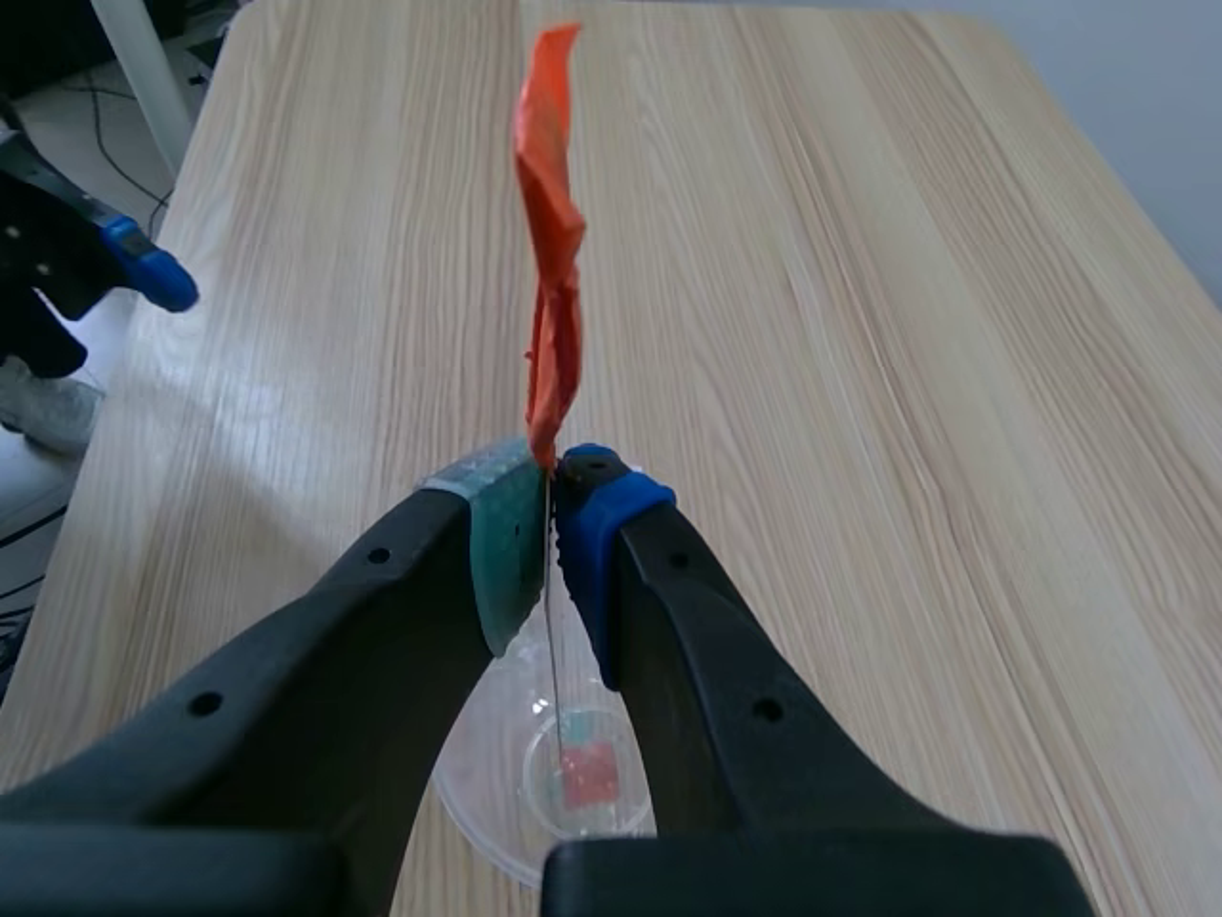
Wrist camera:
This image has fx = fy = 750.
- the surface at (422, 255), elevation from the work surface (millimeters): 0
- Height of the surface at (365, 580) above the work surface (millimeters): 211
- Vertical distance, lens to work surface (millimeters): 288
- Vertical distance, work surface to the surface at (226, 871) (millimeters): 237
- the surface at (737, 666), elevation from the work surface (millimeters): 220
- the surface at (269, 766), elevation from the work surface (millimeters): 221
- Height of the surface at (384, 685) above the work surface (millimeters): 205
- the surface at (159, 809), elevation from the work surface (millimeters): 229
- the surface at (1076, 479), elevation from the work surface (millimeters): 0
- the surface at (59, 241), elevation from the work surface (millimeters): 109
